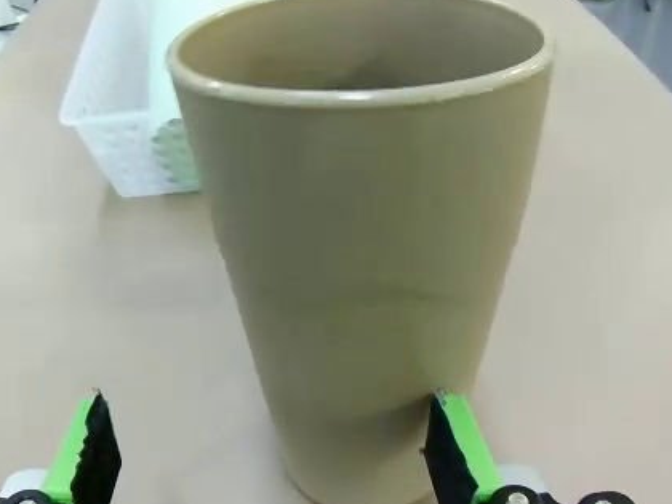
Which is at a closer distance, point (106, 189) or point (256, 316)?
point (256, 316)

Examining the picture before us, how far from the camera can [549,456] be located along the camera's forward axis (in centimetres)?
21.8

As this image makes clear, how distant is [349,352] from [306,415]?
0.036 meters

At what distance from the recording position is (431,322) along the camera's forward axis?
0.427ft

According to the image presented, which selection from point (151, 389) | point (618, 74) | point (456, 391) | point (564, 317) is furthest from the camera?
point (618, 74)

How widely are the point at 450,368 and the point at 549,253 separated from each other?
171 millimetres

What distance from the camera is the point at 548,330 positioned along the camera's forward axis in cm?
26.2

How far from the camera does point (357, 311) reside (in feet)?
0.407

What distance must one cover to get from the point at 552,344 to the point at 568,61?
285 mm

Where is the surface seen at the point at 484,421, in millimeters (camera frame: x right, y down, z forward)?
(63, 70, 232)

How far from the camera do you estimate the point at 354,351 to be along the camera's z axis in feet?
0.439

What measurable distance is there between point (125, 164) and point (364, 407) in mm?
213

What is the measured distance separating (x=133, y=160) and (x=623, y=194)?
287 millimetres

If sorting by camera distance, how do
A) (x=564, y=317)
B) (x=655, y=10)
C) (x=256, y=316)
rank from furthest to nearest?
(x=655, y=10), (x=564, y=317), (x=256, y=316)

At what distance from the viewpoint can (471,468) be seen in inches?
4.62

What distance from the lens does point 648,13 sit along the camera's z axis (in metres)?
2.612

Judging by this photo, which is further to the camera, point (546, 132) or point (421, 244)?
point (546, 132)

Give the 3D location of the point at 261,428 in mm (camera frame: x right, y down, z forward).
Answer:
(-30, 73, 231)

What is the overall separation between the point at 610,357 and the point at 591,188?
12.1cm

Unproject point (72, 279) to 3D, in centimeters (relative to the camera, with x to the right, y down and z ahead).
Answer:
(-13.9, 1.5, 28.6)

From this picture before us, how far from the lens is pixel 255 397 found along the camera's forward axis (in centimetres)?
24.1

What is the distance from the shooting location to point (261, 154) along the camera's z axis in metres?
0.101

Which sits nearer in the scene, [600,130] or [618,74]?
[600,130]
